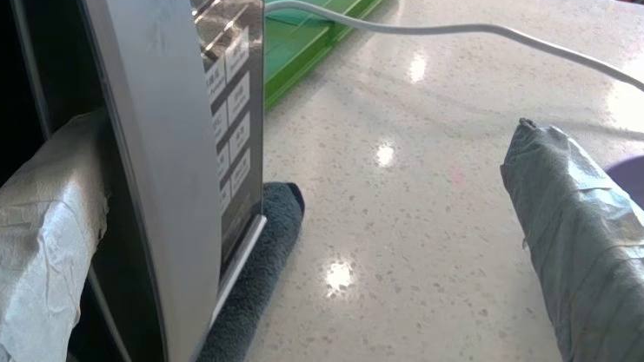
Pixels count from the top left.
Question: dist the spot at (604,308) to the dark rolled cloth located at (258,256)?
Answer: Roughly 22.5 centimeters

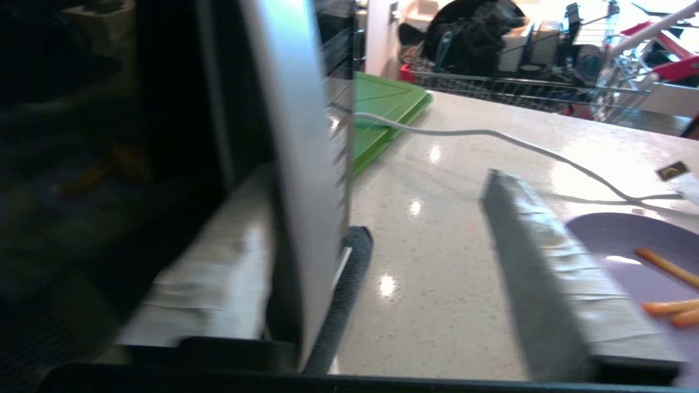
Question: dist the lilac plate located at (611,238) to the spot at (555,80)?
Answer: Roughly 80.9 centimeters

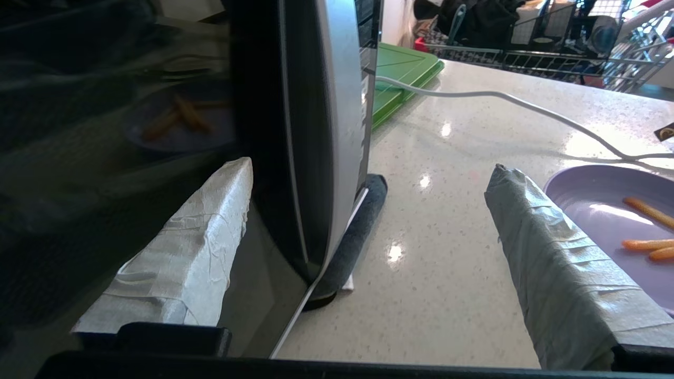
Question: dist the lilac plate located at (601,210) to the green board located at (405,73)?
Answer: Roughly 35.8 centimeters

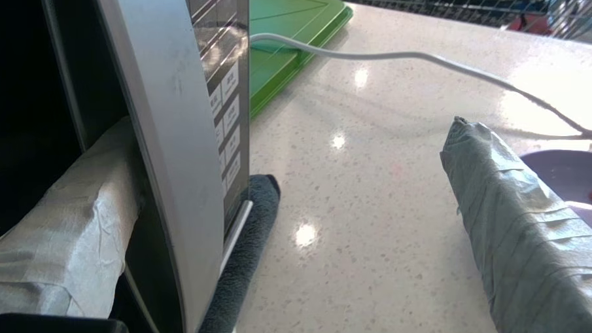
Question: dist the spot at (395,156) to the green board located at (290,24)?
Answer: Roughly 25.1 centimeters

